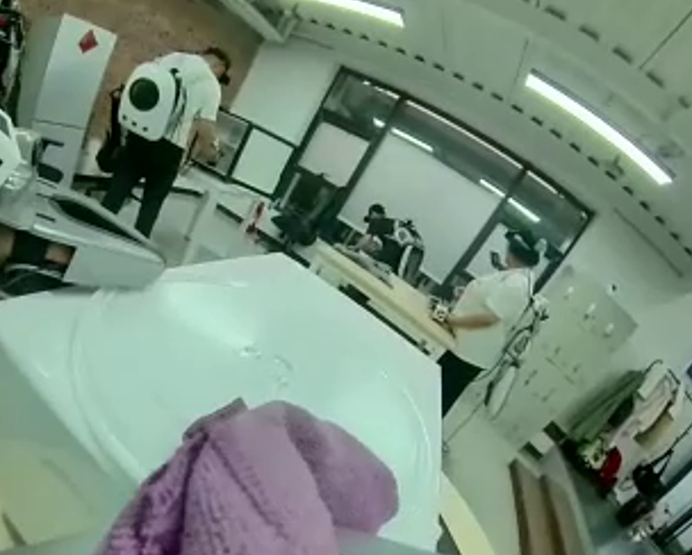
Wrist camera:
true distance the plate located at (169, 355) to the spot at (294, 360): 0.12 m
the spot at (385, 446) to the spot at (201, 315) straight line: 0.18 m
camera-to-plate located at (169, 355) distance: 0.19 m
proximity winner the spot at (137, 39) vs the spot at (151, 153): the spot at (151, 153)
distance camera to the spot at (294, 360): 0.29 m
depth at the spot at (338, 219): 4.88 m
